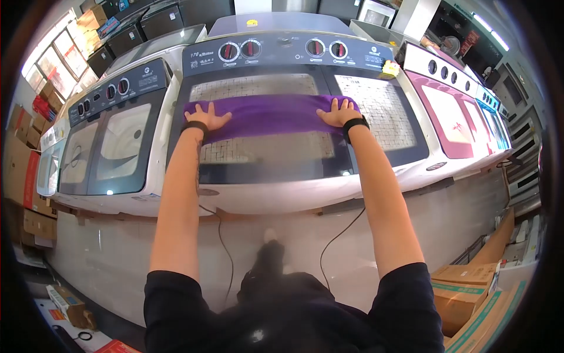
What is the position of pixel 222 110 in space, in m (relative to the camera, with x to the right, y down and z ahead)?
(-0.157, -0.181, 0.485)

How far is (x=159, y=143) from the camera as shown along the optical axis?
0.514 metres

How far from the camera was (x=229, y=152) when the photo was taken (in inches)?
18.04

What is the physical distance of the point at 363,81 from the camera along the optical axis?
0.555 meters

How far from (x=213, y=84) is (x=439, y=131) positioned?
84.9 centimetres

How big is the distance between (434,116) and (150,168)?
104.1 centimetres

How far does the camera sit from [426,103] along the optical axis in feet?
1.637

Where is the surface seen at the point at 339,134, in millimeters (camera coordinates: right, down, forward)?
(178, -109, 482)

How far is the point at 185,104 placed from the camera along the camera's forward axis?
0.485 m

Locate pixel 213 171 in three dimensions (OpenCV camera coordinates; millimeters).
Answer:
(-189, -3, 519)

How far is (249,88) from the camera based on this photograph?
521 mm

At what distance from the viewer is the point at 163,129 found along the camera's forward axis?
53.8 cm

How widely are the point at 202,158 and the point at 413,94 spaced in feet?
2.698

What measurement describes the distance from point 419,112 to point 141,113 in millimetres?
1107

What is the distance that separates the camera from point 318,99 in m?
0.512

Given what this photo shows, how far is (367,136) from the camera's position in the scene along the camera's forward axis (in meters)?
0.305

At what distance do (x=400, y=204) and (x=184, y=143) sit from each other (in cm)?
37.9
